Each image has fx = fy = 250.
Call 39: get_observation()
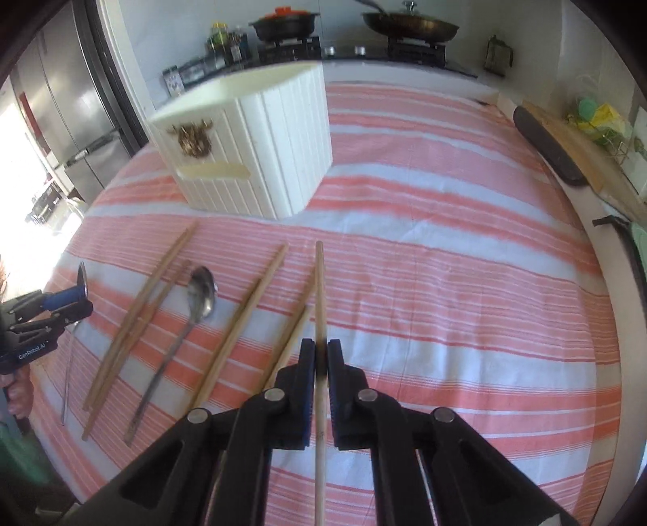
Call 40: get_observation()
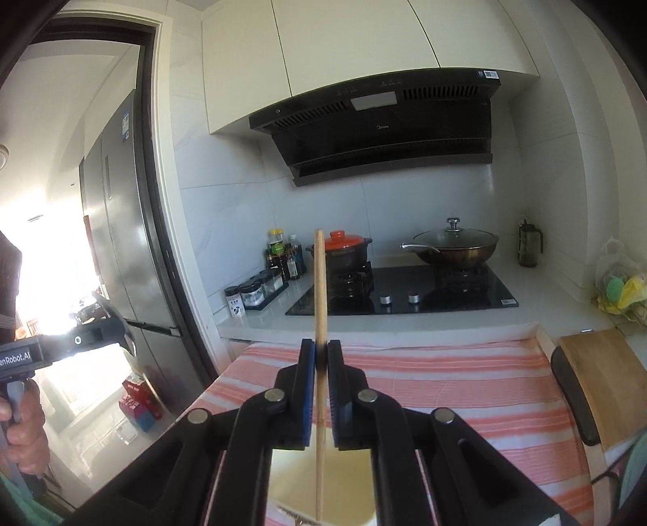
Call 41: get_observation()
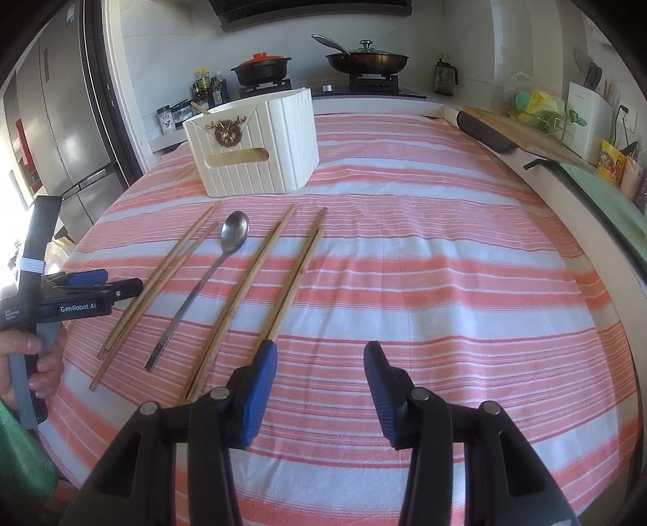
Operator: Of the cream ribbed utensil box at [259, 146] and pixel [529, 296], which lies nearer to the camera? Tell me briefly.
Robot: That's pixel [529, 296].
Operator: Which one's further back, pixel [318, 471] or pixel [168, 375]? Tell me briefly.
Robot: It would be pixel [168, 375].
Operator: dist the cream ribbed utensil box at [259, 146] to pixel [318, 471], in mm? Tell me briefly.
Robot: Looks like 311 mm.
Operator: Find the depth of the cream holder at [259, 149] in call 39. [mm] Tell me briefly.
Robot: Looks like 164 mm.
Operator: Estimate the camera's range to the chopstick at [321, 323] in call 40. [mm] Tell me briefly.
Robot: That's 127 mm.
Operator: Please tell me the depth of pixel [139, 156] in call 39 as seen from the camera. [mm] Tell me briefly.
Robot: About 410 mm.
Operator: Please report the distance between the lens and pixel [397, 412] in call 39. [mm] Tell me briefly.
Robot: 71 mm, roughly.
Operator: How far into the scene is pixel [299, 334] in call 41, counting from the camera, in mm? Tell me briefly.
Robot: Maybe 171 mm.
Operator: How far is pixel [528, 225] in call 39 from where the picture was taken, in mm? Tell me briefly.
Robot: I'd estimate 196 mm.
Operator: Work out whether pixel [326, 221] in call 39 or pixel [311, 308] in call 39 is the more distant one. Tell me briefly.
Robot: Pixel [326, 221] in call 39 sits farther back.
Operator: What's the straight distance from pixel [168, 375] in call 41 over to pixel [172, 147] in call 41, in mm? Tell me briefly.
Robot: roughly 900 mm
